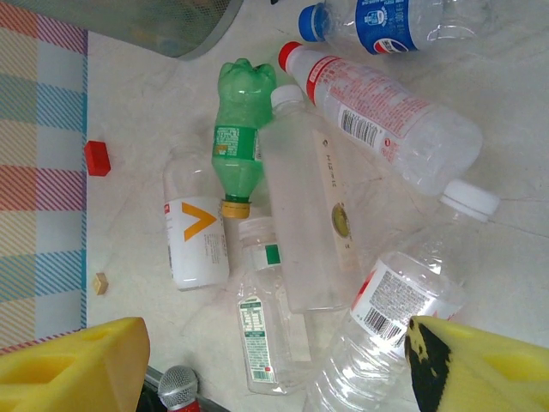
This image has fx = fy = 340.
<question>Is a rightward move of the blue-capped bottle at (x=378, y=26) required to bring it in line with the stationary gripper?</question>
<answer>no</answer>
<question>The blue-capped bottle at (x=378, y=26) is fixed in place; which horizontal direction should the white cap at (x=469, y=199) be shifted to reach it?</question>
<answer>left</answer>
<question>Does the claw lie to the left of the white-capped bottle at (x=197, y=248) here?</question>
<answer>no</answer>
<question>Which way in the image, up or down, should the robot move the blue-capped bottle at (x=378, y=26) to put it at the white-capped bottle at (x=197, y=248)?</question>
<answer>down</answer>
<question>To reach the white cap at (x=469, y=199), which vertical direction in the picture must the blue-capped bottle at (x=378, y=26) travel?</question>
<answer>down</answer>
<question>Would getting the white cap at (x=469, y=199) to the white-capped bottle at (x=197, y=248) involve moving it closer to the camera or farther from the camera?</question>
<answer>farther</answer>
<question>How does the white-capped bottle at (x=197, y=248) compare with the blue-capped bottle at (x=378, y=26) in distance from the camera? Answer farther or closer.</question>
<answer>farther</answer>
